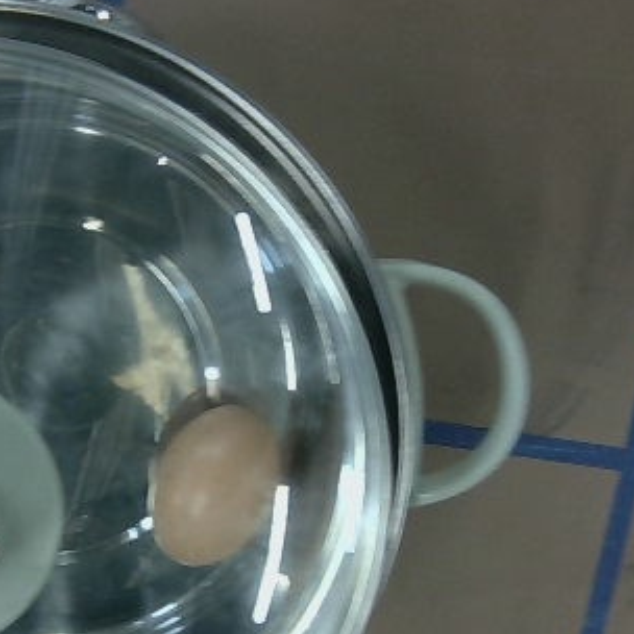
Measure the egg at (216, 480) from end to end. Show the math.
True size ≈ 5.1 cm
Edges: (216, 405), (216, 562)
Apparent size = 562 - 405 = 157 px
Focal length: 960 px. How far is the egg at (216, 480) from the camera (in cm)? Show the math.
Distance from the camera = focal length * true size / apparent size = 960 * 5.1 / 157 = 31.2 cm
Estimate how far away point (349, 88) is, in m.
0.376
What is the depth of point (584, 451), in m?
0.399
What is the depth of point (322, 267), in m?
0.262
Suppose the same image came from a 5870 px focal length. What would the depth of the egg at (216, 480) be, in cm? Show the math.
Distance from the camera = focal length * true size / apparent size = 5870 * 5.1 / 157 = 190.7 cm
